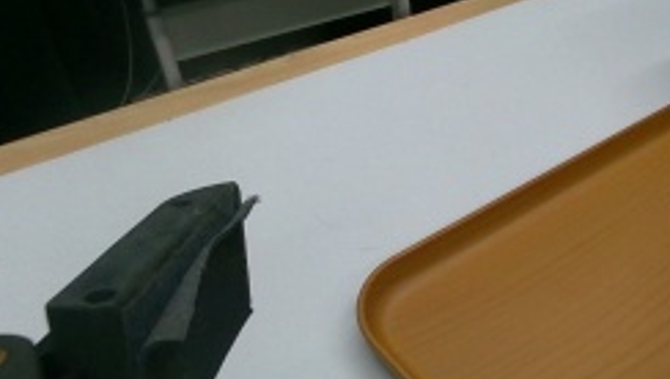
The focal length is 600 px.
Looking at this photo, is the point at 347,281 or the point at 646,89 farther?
the point at 646,89

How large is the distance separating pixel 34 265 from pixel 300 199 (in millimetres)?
135

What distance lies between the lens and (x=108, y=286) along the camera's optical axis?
0.240 ft

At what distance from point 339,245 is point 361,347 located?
6.5cm

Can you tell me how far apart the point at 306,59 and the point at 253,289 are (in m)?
0.294

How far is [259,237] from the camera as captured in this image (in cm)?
30.9

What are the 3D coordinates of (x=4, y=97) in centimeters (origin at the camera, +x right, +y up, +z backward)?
(-78.5, 22.1, -154.3)

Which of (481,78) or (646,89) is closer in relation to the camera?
(646,89)

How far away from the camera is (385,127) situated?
382mm

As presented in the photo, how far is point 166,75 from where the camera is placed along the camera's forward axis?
1.670 meters

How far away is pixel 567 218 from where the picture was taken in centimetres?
27.7

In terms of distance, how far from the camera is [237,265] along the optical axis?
9.9 cm

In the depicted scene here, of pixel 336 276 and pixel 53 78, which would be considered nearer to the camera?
pixel 336 276

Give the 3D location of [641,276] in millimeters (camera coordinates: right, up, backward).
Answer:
(130, -37, -239)

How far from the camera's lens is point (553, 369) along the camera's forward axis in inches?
8.29

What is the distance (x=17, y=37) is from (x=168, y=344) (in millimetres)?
1618

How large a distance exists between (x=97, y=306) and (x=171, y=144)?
1.151 feet

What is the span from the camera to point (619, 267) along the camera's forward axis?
0.804ft

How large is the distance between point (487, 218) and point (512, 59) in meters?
0.211

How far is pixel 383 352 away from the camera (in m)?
0.220

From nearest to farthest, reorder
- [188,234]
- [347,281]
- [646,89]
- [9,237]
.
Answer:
[188,234] → [347,281] → [9,237] → [646,89]

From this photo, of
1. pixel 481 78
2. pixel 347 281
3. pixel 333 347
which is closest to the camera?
pixel 333 347

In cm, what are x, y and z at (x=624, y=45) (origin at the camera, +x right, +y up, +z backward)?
(22.4, 11.2, -43.7)
